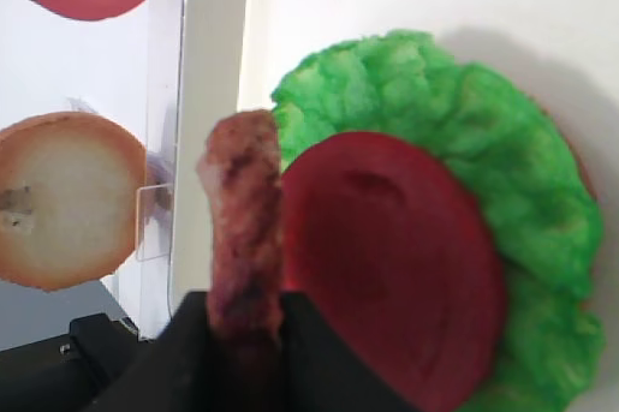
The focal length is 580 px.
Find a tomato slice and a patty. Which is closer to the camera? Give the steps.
Tomato slice: pixel (387, 264), depth ≈ 15.0 cm
Patty: pixel (243, 210), depth ≈ 10.1 cm
Comparison: 10.1 < 15.0
Closer: patty
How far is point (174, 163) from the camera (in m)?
0.262
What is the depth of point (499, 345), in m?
0.134
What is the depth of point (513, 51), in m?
0.147
